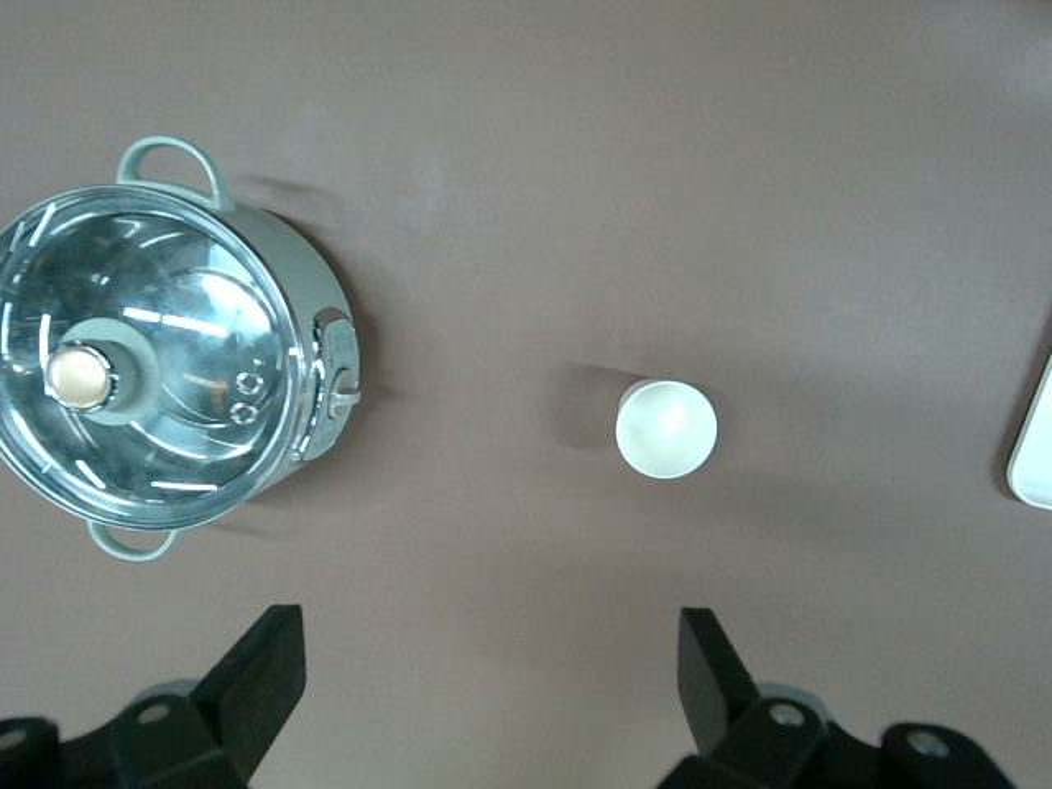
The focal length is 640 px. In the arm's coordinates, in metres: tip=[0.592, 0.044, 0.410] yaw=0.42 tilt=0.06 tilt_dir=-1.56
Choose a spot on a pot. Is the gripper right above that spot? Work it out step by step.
Pot: at (181, 341)
Going straight down, the gripper lands at: (531, 403)
Gap right in the image ≈ -0.276 m
Gap up in the image ≈ 0.065 m
Image right, in the arm's axes = (cos(yaw), sin(yaw)) = (cos(0.42), sin(0.42)) = (0.913, 0.408)
Image up, in the arm's axes = (-sin(yaw), cos(yaw)) = (-0.408, 0.913)
Move = gap right × image right + gap up × image up = -0.276 × (0.913, 0.408) + 0.065 × (-0.408, 0.913) = (-0.279, -0.053) m
Goal = tip + move = (0.592, 0.044) + (-0.279, -0.053) = (0.313, -0.009) m
Length of the move = √((-0.279)² + (-0.053)²) = 0.284 m
Lined up (within 0.02 m)? 0.284 ≥ 0.02, so no
